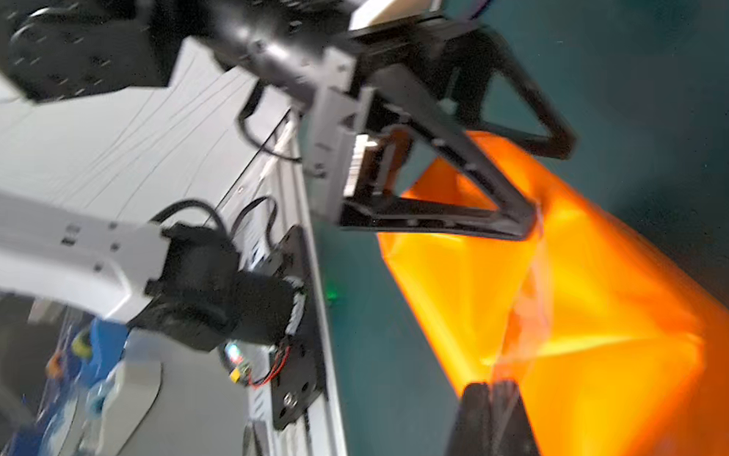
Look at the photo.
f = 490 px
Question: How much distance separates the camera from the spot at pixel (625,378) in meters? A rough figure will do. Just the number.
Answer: 0.14

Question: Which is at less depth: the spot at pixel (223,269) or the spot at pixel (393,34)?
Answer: spot at pixel (393,34)

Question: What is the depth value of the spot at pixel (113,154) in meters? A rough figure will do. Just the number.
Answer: 0.79

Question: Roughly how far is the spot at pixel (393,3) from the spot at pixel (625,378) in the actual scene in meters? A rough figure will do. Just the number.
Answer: 0.16

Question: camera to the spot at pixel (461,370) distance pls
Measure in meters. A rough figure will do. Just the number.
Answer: 0.19

